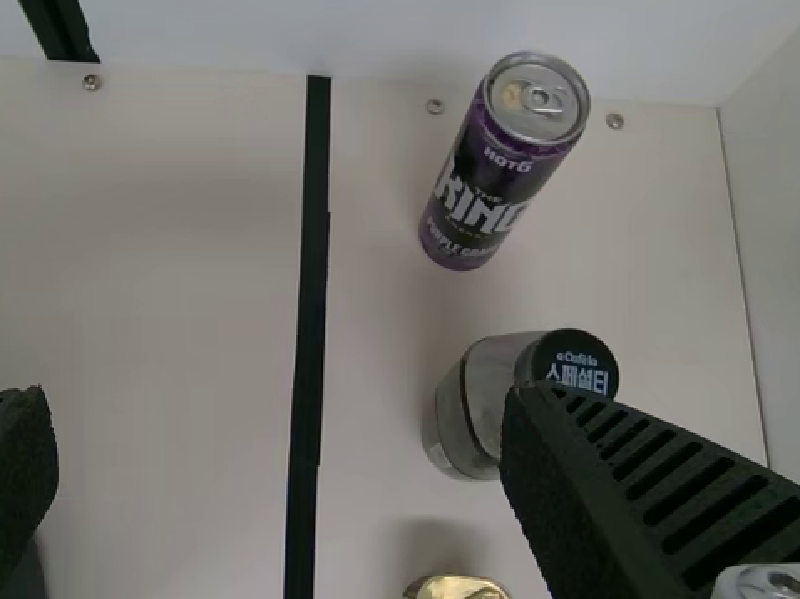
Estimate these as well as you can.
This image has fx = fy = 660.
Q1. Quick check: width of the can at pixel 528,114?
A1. The can at pixel 528,114 measures 0.053 metres across.

